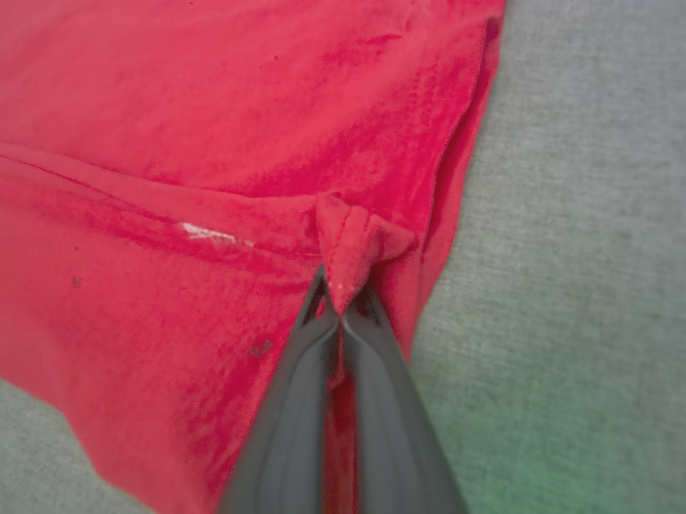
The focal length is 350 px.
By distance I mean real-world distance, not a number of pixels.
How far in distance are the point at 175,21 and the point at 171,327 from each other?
142 mm

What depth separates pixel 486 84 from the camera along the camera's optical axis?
112 millimetres

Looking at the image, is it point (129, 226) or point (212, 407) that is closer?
point (212, 407)

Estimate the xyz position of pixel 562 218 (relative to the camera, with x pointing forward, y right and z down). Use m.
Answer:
(0.096, 0.060, -0.011)

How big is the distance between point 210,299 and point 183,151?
2.38 inches

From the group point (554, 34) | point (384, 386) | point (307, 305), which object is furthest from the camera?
point (554, 34)

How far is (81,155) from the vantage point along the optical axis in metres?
0.143

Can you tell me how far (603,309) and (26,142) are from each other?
0.235m

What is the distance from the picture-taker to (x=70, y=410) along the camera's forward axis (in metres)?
0.111

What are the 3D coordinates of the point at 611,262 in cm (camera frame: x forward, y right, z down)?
(9.1, 7.0, 0.1)

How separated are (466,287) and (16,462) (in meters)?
0.164

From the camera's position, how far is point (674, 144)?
97 mm

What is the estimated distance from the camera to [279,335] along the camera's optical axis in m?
0.102

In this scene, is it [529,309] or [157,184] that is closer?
[529,309]

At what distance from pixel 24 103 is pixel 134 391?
0.542ft

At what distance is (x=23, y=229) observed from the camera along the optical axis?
5.51 inches

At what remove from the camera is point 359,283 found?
8.8 cm

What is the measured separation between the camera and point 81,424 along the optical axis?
0.356ft

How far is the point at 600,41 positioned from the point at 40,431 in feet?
0.758

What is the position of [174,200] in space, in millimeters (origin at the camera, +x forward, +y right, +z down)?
(121, -60, -20)

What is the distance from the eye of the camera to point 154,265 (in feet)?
0.397

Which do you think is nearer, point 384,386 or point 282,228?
point 384,386

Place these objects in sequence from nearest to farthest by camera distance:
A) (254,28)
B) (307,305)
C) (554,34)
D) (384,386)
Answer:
1. (384,386)
2. (307,305)
3. (554,34)
4. (254,28)
